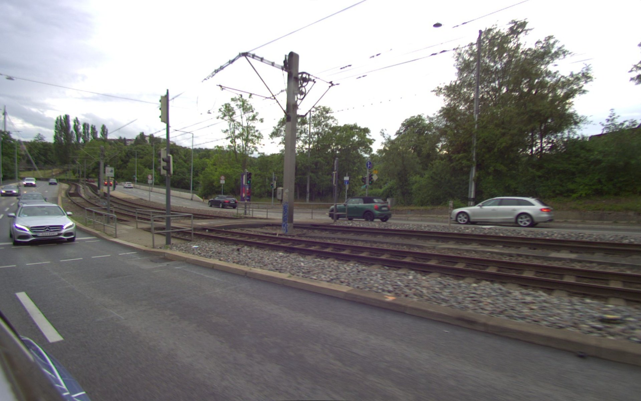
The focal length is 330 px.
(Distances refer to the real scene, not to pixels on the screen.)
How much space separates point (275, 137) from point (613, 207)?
1390 inches

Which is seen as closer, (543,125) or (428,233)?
(428,233)

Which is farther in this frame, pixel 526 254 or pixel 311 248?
pixel 311 248

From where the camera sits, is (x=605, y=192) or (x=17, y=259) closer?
(x=17, y=259)

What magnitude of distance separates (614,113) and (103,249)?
24803mm

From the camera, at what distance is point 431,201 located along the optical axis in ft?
84.7

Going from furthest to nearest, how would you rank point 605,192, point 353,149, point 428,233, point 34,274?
point 353,149 → point 605,192 → point 428,233 → point 34,274

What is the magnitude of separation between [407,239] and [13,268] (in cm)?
1093

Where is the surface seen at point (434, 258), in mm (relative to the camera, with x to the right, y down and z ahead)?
(2902, 1404, 8120)

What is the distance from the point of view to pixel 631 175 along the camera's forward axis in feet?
57.1

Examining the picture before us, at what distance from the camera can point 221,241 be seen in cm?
1189

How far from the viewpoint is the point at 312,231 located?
1434 cm

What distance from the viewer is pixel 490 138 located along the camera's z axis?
2120 centimetres

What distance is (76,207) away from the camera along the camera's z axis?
35475mm

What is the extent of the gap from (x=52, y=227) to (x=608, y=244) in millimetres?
18717

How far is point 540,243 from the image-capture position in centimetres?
989

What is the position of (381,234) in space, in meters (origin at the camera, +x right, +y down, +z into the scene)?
(2.37, 1.22, 11.95)

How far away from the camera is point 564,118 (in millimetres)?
18651

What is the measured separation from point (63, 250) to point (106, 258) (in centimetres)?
297

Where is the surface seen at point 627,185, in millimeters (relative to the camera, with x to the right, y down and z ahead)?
(16555, -691, 17673)

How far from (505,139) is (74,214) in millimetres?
32840

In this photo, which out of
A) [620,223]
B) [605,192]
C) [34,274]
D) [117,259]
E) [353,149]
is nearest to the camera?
[34,274]

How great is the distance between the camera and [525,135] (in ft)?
65.3
